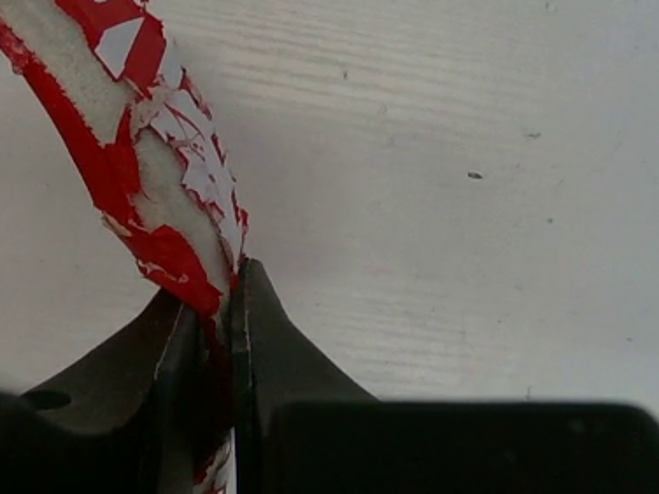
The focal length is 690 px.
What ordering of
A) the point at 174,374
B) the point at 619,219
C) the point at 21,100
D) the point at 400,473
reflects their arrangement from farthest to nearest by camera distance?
1. the point at 619,219
2. the point at 21,100
3. the point at 174,374
4. the point at 400,473

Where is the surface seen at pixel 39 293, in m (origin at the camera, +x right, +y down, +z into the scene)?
(-0.096, 0.016, 0.219)

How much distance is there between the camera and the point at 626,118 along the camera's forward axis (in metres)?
0.22

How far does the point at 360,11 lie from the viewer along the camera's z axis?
0.21 m

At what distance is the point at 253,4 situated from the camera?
0.21m

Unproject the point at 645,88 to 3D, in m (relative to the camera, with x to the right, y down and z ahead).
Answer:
(0.098, -0.050, 0.221)

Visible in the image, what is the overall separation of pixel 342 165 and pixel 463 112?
41 mm

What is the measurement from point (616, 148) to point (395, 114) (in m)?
0.07

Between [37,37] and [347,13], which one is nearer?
[37,37]

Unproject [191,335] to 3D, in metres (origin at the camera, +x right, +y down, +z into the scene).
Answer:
(-0.022, 0.014, 0.107)

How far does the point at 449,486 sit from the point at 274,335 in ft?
0.23

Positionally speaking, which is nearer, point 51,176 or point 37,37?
point 37,37

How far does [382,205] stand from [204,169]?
11.7 centimetres

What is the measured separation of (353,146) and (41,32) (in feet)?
0.43

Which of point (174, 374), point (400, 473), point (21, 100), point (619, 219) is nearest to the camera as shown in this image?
point (400, 473)

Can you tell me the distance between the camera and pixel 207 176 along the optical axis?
0.11 meters

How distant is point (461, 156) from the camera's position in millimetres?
221

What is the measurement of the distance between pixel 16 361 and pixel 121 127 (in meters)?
0.15

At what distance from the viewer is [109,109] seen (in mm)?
100

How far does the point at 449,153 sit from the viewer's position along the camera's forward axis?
0.723ft

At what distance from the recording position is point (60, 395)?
0.08 meters

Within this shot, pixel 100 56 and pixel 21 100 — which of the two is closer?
pixel 100 56

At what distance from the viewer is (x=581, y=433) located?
0.04 m
